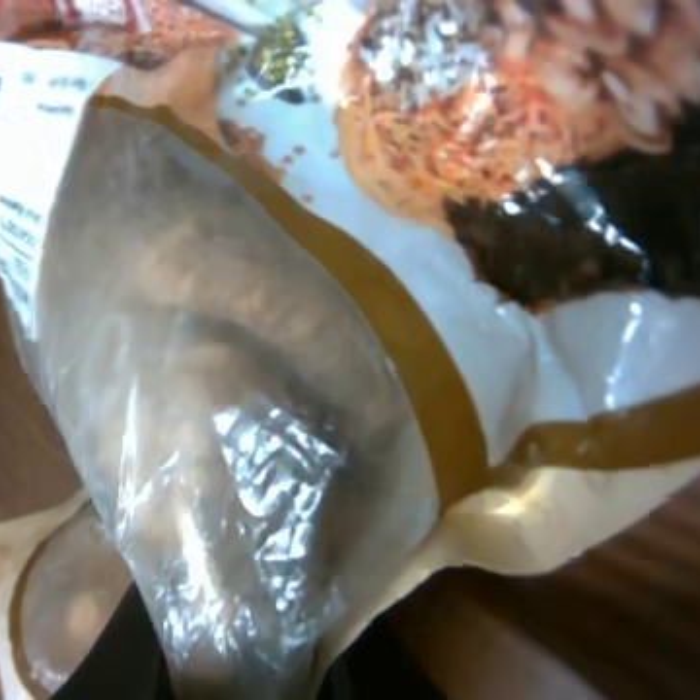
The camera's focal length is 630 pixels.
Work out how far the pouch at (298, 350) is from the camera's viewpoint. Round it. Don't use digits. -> seven centimetres
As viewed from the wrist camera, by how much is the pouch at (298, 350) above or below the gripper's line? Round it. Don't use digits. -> up four centimetres
